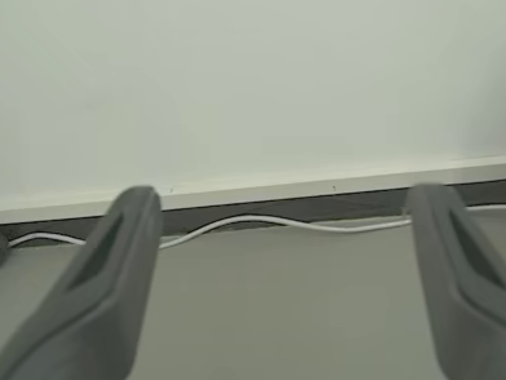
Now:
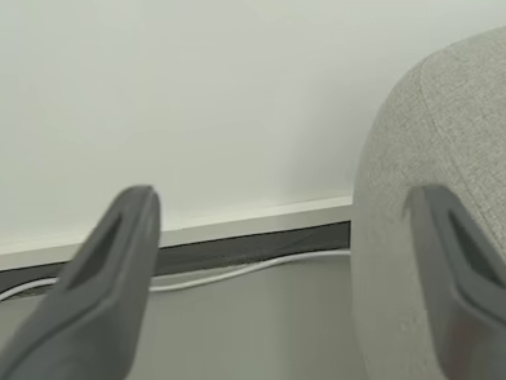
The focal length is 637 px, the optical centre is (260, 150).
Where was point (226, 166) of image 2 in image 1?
[411, 119]
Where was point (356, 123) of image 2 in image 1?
out of view
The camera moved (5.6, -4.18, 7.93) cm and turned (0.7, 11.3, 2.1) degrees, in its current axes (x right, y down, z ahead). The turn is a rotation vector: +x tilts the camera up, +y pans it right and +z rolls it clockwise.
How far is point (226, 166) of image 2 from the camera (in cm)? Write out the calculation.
Match in image 1: (411, 119)
Lens distortion: small
Without the rotation = (411, 119) rotated by (-0.7, -11.3, -2.1) degrees = (282, 124)
Parallax in x = 282 - 226 = 56 px
Pixels from centre = 282 - 260 = 22 px
Depth = (focal length · move right - pixels from centre · move ahead) / parallax = (637 · 5.6 - 22 · 7.93) / 56 = (3567.2 - 174.46) / 56 = 3392.74 / 56 = 60.6 cm
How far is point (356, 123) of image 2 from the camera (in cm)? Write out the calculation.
Match in image 1: out of view, so can't triangulate
Depth ≈ 59.5 cm
